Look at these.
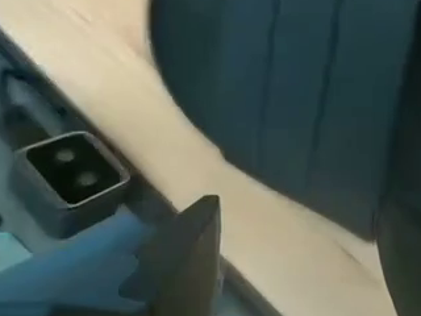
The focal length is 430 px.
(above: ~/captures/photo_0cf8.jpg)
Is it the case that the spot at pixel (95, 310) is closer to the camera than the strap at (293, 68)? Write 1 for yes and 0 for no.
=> 1
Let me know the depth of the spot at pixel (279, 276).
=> 22.4 centimeters
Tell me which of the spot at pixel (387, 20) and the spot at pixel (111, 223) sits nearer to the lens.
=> the spot at pixel (387, 20)
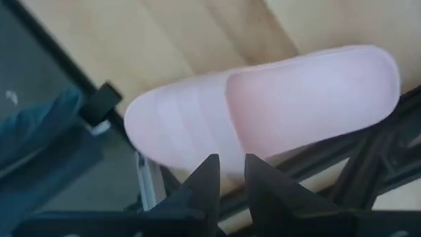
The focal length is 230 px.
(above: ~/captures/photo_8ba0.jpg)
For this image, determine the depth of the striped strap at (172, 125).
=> 21.4 centimeters
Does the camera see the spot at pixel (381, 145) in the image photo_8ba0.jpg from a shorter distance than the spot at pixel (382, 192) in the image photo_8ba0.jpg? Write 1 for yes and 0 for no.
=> 1
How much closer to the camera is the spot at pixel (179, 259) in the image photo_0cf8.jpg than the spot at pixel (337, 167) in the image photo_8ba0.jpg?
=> 15.8 centimeters
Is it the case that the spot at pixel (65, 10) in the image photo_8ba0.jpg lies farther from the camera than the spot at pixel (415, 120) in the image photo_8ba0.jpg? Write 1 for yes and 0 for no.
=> 1
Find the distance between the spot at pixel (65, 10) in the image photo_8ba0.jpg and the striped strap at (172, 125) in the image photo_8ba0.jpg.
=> 16.8 centimeters
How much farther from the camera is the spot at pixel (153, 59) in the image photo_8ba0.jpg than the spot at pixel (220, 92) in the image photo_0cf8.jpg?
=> 8.4 centimeters
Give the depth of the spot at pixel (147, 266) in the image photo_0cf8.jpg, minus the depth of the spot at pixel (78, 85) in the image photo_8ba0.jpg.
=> -19.3 centimeters
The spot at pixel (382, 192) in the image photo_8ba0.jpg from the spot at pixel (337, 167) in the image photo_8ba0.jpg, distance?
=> 5.0 centimeters
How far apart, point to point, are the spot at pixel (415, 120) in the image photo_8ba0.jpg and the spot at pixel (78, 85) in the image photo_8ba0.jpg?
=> 34.0 centimeters
